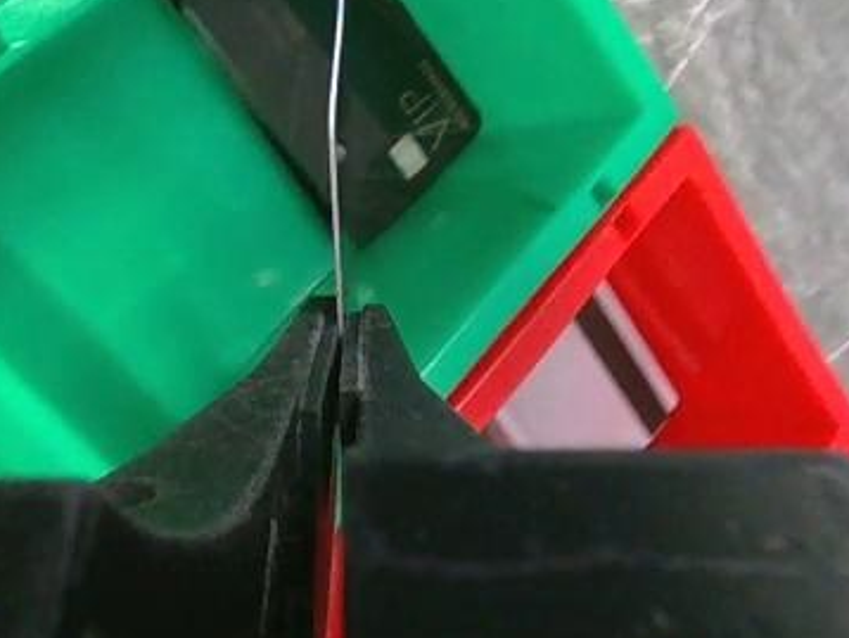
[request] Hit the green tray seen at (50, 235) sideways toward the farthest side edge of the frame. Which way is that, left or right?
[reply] Right.
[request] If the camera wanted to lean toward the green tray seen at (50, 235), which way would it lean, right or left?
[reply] Left.
